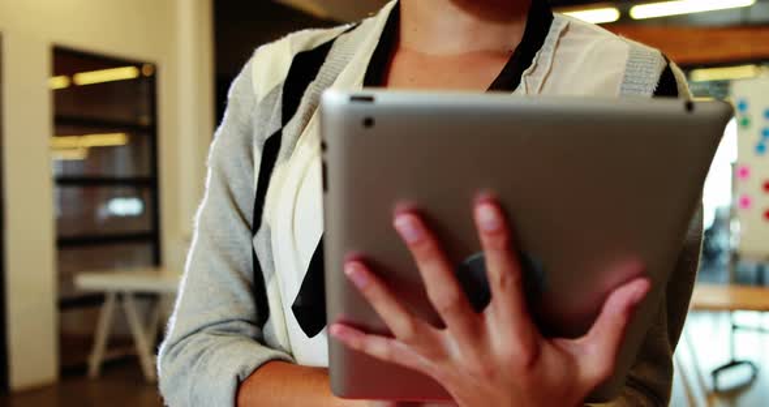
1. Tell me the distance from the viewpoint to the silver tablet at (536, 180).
21.5 inches or so.
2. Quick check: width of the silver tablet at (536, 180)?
Something like 7.4 inches.
